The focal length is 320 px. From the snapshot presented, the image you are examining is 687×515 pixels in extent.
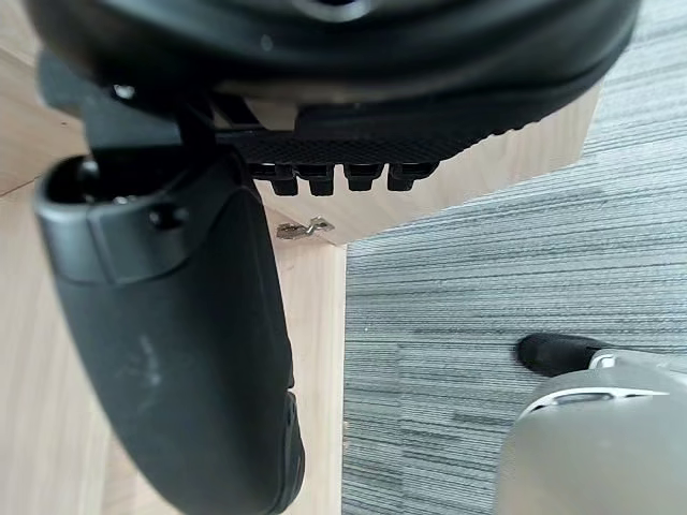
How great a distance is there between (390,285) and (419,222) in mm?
148

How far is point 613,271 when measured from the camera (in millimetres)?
517

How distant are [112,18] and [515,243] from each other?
0.647 m

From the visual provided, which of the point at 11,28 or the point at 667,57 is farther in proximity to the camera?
the point at 667,57

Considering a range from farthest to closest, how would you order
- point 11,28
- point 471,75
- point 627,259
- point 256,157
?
point 627,259 → point 11,28 → point 256,157 → point 471,75

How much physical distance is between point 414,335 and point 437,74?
2.063ft

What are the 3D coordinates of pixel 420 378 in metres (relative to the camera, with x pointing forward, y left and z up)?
(0.619, -0.136, -0.225)

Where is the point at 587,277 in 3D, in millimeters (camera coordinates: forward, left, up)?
(533, -392, -28)

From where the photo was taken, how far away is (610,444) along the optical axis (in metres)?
0.158

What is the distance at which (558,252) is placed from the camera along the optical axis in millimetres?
560

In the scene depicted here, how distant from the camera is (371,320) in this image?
690 mm

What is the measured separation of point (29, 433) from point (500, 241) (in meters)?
0.684

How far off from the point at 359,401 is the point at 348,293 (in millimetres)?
226

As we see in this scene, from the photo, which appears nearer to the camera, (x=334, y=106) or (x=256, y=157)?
(x=334, y=106)

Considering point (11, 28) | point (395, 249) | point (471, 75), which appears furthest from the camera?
point (395, 249)

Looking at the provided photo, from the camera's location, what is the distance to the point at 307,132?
67mm

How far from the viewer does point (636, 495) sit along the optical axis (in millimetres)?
130

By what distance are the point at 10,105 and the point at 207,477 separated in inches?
15.36

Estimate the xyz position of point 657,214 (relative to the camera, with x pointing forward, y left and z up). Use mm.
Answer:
(508, -487, 72)

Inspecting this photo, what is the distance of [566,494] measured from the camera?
144mm

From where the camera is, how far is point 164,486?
0.217ft

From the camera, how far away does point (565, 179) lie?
0.579 metres

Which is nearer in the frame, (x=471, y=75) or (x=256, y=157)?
(x=471, y=75)
